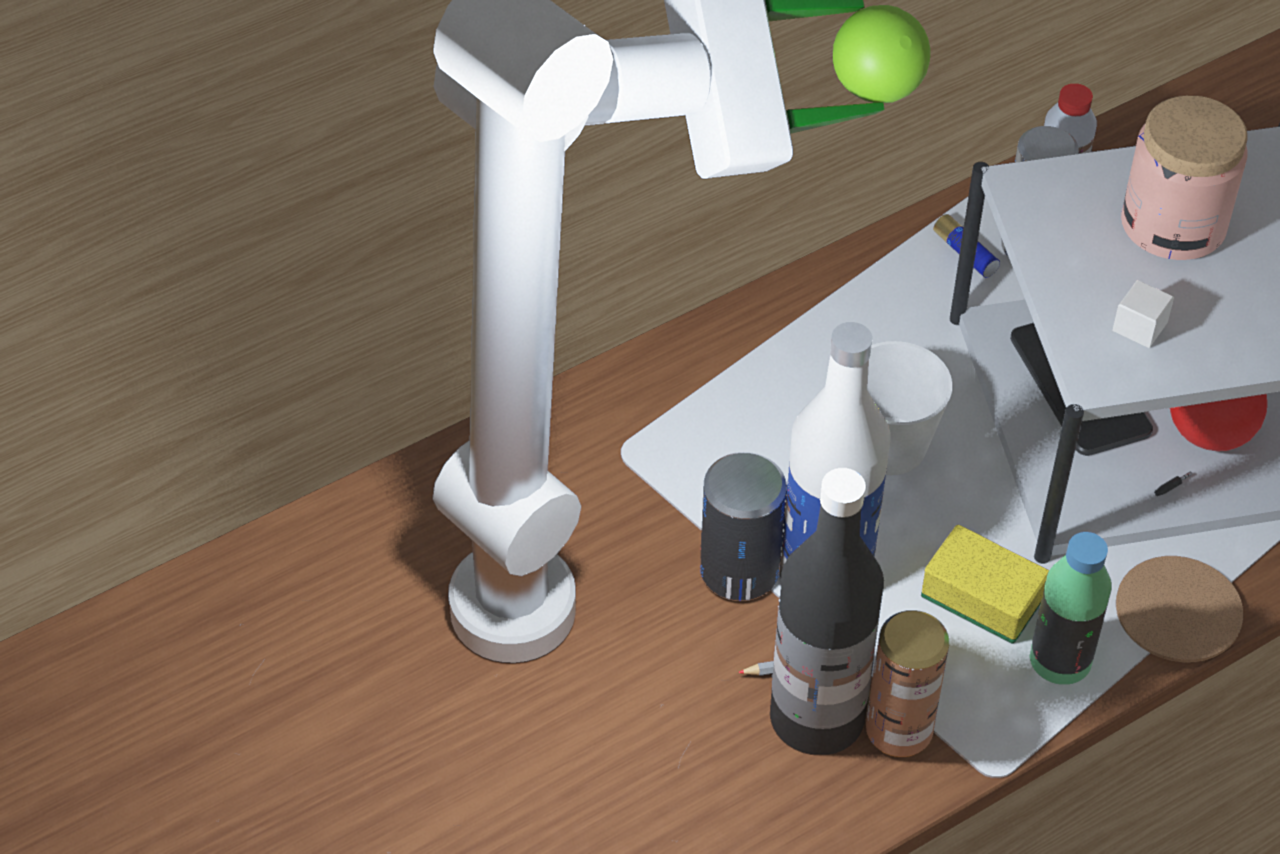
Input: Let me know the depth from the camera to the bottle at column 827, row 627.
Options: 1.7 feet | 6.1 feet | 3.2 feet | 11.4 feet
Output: 6.1 feet
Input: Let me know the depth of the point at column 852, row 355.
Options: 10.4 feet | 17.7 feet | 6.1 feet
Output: 6.1 feet
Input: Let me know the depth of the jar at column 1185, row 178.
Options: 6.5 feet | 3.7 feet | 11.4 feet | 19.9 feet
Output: 6.5 feet
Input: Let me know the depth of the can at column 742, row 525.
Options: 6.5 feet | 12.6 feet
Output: 6.5 feet
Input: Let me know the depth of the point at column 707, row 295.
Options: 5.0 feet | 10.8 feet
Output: 10.8 feet
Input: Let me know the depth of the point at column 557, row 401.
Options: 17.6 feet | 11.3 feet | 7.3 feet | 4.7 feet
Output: 7.3 feet
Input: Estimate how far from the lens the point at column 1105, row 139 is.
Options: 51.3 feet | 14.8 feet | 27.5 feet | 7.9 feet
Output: 7.9 feet
